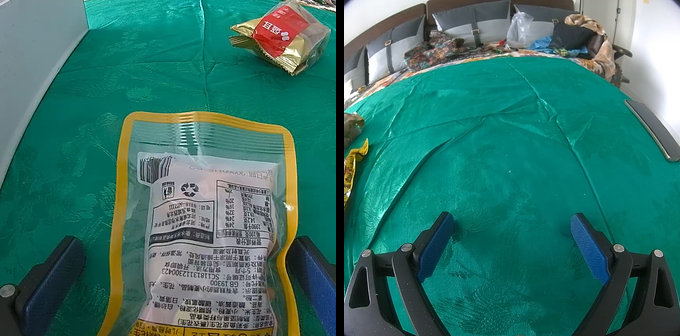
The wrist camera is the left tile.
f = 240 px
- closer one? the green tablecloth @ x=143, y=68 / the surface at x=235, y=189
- The surface at x=235, y=189
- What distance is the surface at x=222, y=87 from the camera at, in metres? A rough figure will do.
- 0.19 m
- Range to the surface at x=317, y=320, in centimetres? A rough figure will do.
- 8 cm
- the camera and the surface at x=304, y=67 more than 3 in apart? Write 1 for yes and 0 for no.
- 1
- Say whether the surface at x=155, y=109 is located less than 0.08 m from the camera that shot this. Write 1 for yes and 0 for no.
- 0
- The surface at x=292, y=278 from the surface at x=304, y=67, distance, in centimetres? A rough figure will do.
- 19 cm
